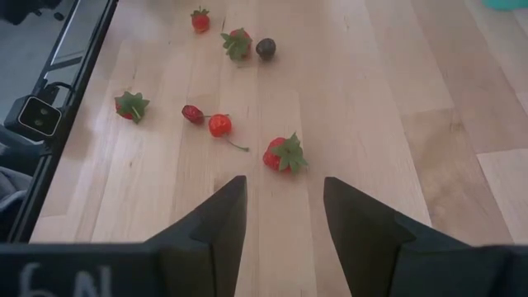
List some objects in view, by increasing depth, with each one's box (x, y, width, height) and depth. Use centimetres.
1. red strawberry: [262, 133, 46, 40], 23.7 cm
2. red strawberry: [182, 105, 23, 20], 30.0 cm
3. dark purple berry: [256, 38, 20, 23], 31.6 cm
4. red strawberry: [221, 28, 31, 32], 32.7 cm
5. red strawberry: [191, 7, 19, 26], 38.2 cm

